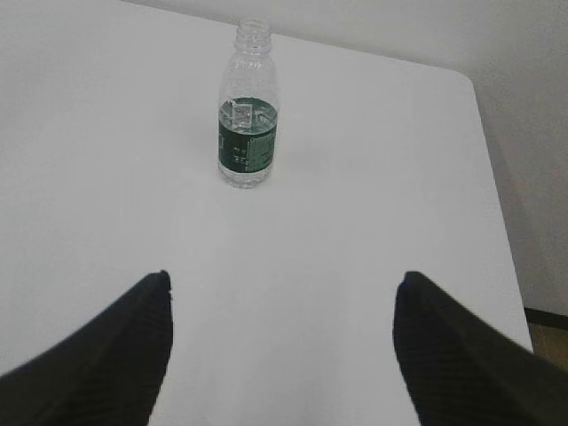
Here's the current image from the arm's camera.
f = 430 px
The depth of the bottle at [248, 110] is 15.8 in.
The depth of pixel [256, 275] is 16.1 in.
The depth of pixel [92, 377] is 2.8 in.
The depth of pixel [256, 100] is 15.7 in.
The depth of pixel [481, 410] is 3.0 in.
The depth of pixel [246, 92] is 15.5 in.
